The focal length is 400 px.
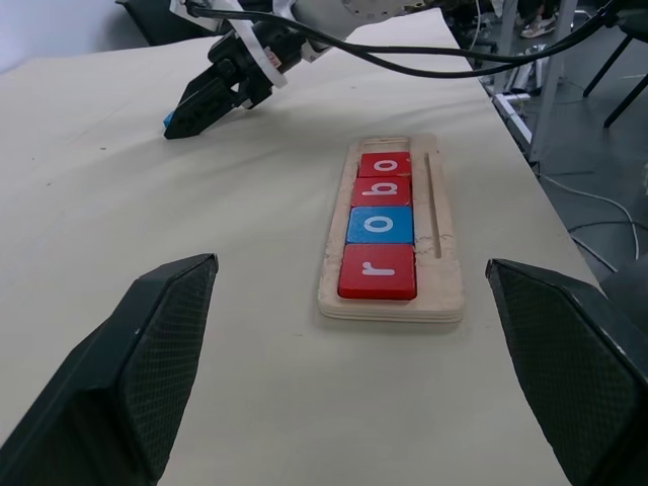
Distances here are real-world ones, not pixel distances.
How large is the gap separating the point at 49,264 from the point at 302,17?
0.824 ft

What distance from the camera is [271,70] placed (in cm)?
32.3

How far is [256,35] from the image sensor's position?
1.011ft

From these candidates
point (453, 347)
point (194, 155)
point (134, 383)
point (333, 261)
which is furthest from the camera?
point (194, 155)

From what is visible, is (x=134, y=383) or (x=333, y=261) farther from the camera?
(x=333, y=261)

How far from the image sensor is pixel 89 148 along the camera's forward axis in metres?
0.369

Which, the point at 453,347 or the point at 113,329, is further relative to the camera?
the point at 453,347

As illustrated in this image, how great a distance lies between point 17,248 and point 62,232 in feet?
0.091

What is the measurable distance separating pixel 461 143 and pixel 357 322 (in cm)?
17.4

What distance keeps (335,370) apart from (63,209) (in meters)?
0.245

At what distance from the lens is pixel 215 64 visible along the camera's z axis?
0.334 meters

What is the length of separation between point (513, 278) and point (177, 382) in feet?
0.248

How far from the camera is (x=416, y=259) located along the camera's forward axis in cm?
18.2

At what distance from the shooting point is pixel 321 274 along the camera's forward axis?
0.601 ft

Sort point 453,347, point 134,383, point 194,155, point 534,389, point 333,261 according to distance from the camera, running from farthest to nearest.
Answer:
point 194,155 → point 333,261 → point 453,347 → point 534,389 → point 134,383

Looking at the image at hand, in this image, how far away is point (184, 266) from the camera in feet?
0.281

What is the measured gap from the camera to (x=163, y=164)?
31.5cm

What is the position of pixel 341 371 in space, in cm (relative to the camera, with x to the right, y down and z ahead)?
(0.7, 4.8, 15.2)

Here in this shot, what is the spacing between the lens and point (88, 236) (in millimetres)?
250

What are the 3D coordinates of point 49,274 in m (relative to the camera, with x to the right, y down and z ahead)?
(-0.158, 0.017, 0.225)

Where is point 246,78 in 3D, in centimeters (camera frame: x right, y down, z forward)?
(-6.6, -14.4, 33.8)

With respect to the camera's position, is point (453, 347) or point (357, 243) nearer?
point (453, 347)
